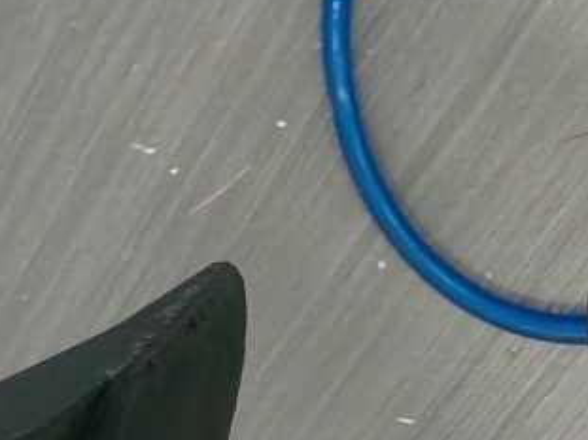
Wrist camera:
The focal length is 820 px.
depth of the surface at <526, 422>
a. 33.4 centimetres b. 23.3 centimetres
a.
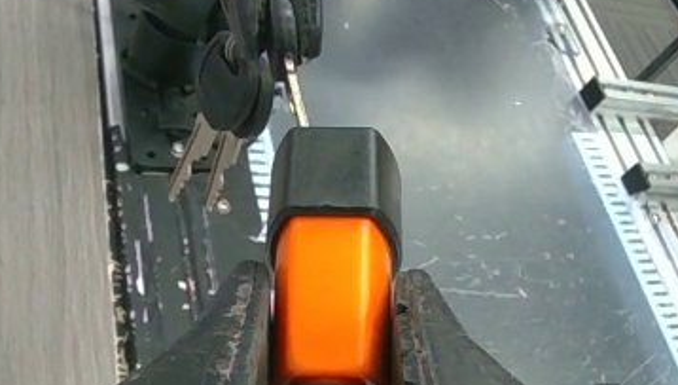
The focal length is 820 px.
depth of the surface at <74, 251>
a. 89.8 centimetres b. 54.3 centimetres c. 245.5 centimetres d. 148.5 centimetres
b.
